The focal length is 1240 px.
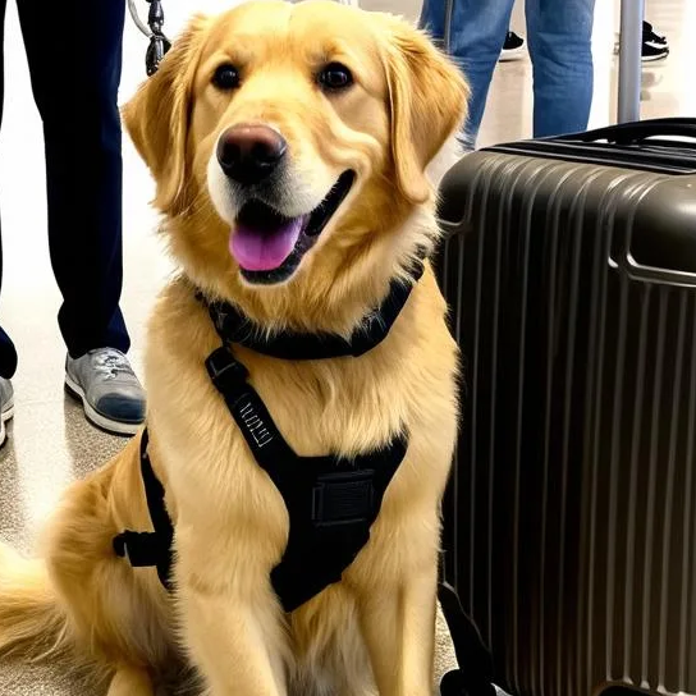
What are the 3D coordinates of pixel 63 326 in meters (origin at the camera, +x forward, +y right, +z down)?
(2.70, -0.62, -0.05)

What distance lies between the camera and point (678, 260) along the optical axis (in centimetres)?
120

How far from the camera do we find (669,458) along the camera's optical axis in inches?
49.8

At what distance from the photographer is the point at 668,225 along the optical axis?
1.20m

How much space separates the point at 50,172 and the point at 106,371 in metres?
0.42

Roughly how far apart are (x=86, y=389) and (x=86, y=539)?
97 centimetres

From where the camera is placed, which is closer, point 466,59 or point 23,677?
point 23,677

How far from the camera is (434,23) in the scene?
3223 millimetres

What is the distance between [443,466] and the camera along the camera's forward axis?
1363 millimetres

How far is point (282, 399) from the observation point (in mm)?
1319

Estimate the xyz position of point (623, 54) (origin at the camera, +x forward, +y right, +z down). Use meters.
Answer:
(2.59, 0.57, -0.61)

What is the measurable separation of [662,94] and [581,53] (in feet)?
8.77

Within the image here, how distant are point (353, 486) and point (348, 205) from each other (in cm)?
30

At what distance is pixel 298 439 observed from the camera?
1.31 meters

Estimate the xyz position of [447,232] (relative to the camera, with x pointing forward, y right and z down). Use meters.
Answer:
(1.48, 0.12, -0.14)

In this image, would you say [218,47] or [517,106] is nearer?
[218,47]

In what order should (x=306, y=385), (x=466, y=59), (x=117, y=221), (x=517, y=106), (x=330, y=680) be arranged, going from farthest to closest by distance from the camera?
1. (x=517, y=106)
2. (x=466, y=59)
3. (x=117, y=221)
4. (x=330, y=680)
5. (x=306, y=385)

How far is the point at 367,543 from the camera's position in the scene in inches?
53.5

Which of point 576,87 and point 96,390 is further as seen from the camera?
point 576,87

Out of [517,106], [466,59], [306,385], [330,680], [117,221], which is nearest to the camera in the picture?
[306,385]

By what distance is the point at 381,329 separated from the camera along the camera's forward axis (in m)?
1.35

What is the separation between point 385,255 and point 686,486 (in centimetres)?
40

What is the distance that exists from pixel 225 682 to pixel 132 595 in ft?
1.05
